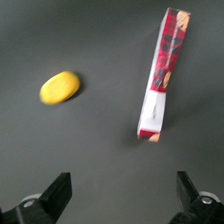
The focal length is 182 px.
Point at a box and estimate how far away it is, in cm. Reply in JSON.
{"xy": [162, 74], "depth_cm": 31.2}
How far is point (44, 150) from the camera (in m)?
0.41
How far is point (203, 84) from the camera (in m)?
0.39
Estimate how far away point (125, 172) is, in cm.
42.5
